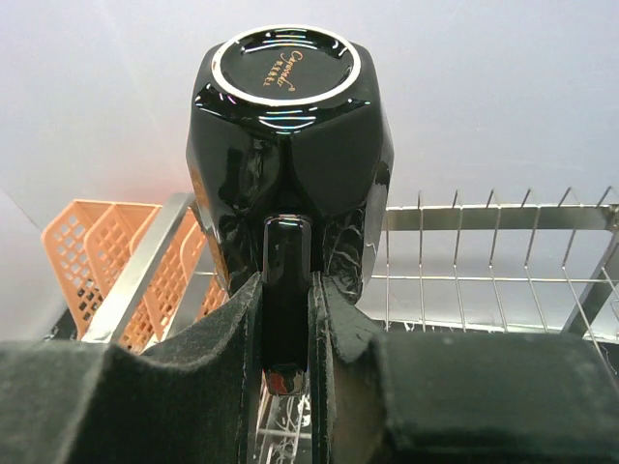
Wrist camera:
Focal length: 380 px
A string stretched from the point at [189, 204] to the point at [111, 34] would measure 29cm.
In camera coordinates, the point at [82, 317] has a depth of 63cm.
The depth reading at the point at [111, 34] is 46cm.
